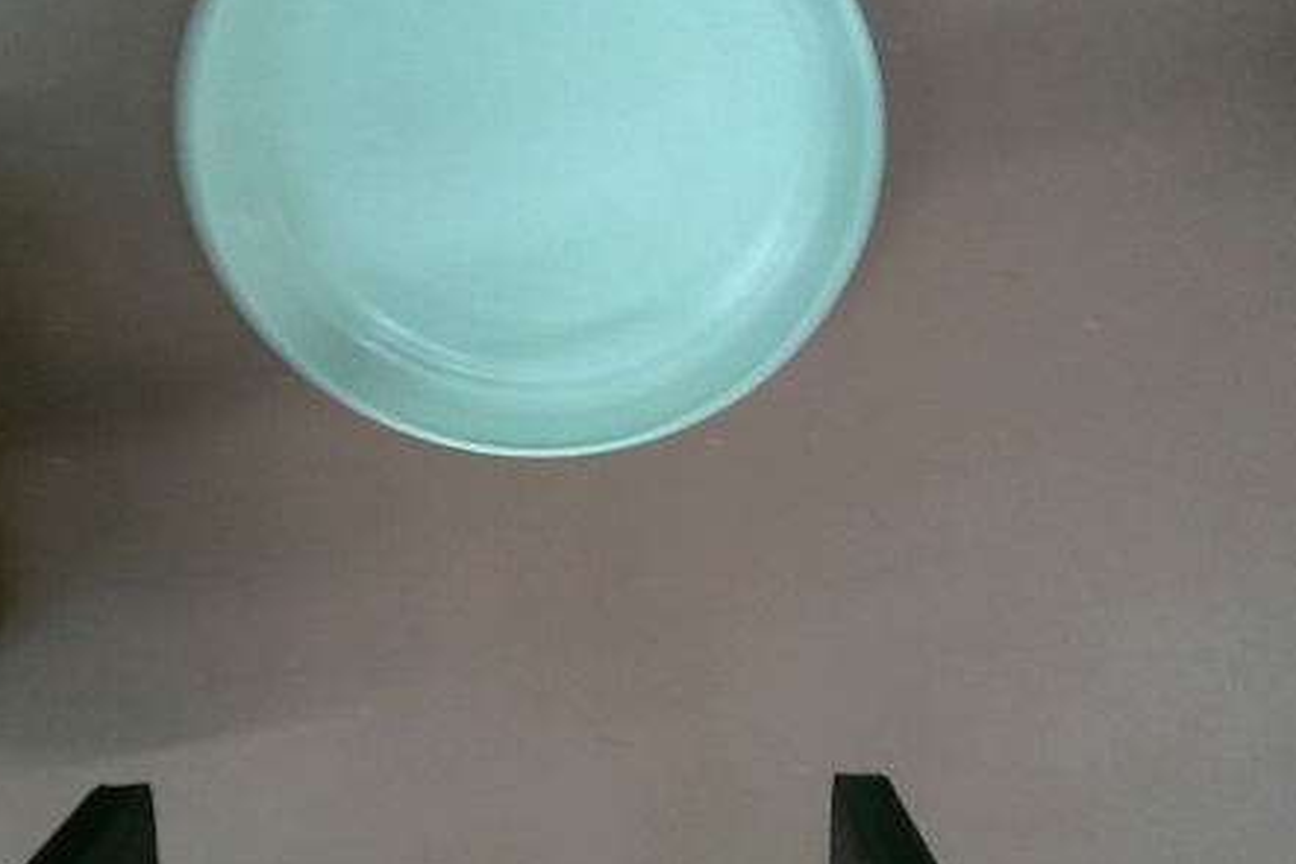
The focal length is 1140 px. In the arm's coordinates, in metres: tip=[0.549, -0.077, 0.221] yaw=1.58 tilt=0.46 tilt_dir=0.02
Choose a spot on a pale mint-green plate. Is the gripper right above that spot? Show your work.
Pale mint-green plate: at (536, 110)
Where the gripper would land: (530, 202)
Gap right in the picture ~ 0.003 m
Gap up in the picture ~ 0.029 m
Picture right, in the arm's axes = (cos(yaw), sin(yaw)) = (cos(1.58), sin(1.58)) = (-0.009, 1.000)
Picture up, in the arm's axes = (-sin(yaw), cos(yaw)) = (-1.000, -0.009)
Move = gap right * picture right + gap up * picture up = 0.003 * (-0.009, 1.000) + 0.029 * (-1.000, -0.009) = (-0.029, 0.003) m
Goal = tip + move = (0.549, -0.077) + (-0.029, 0.003) = (0.520, -0.074) m
Length of the move = sqrt((-0.029)**2 + 0.003**2) = 0.029 m
Lined up (within 0.02 m)? 0.029 >= 0.02, so no
